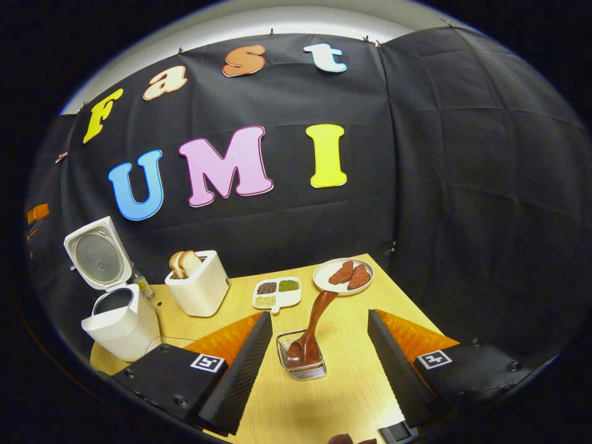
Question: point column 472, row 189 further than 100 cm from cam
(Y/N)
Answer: N.

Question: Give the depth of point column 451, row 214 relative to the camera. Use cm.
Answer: 58.6 cm.

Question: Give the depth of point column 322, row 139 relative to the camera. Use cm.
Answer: 72.8 cm.

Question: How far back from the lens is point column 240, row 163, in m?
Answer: 0.715 m.

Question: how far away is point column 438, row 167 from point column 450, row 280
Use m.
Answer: 0.542 m.

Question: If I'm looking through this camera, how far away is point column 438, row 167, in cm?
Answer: 59.9 cm.

